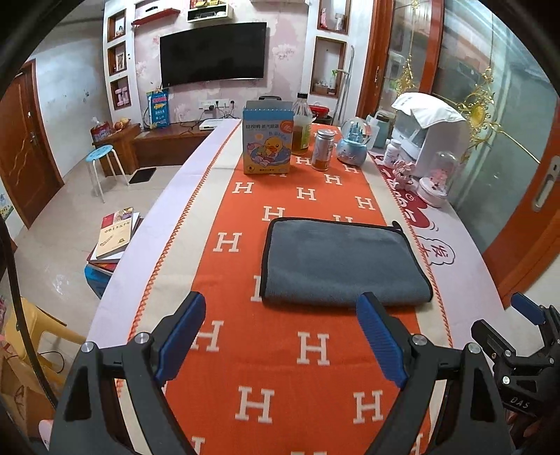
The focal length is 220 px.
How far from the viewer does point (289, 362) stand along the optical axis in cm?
25.1

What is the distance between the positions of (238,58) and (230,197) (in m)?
1.959

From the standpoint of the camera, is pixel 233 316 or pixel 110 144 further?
pixel 110 144

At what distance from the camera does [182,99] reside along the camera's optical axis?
6.064ft

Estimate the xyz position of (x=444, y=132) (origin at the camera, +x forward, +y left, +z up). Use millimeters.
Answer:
(476, -536, 339)

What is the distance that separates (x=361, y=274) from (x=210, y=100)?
7.672 feet

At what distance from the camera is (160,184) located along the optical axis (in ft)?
5.899

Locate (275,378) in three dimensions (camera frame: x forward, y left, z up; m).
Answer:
(0.235, 0.003, -0.182)

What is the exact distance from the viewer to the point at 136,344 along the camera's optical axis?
0.206ft

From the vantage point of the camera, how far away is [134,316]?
267 millimetres

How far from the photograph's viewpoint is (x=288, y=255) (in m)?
0.357

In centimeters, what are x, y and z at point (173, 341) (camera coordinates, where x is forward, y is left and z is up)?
(7.1, 4.2, -4.1)

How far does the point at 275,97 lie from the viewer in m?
1.792

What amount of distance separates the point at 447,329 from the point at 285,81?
2.281 metres

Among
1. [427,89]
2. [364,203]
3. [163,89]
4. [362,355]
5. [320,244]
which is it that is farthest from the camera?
[163,89]

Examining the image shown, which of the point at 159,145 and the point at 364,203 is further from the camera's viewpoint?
the point at 159,145

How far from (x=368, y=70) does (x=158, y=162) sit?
7.263 feet

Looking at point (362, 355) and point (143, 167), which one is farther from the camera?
point (143, 167)

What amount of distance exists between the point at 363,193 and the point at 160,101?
2.403 m

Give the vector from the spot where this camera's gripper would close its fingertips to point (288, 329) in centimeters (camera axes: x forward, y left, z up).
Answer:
(15.4, -1.4, -9.6)

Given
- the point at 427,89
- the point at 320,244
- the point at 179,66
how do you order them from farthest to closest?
the point at 179,66
the point at 427,89
the point at 320,244

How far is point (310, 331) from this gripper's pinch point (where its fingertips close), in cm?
18.9

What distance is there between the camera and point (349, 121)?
1.875 ft

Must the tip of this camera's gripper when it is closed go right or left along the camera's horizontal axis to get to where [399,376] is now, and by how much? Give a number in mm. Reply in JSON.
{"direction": "right", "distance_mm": 44}

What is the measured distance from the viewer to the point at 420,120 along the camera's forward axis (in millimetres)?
491

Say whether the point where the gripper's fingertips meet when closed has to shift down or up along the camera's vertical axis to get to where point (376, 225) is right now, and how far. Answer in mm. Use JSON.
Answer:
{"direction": "up", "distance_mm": 60}

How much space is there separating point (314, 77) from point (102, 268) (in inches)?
87.80
